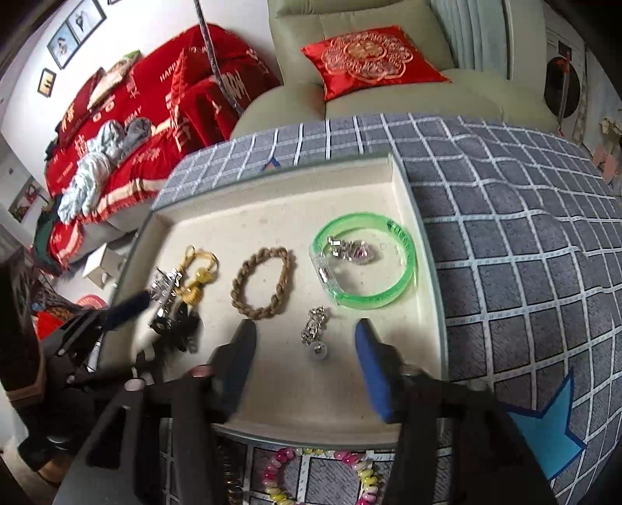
The estimated depth of the spot at x=296, y=63 from the camera is 71 centimetres.
The estimated depth of the spot at x=272, y=258 from the camera is 20 centimetres.
The estimated depth of the spot at x=400, y=150 from the camera is 23 centimetres.
The estimated depth of the spot at x=326, y=391 from the camera is 13 centimetres.
The estimated depth of the spot at x=250, y=467 from the camera is 12 centimetres.
The estimated depth of the spot at x=390, y=85 from the camera is 52 centimetres.
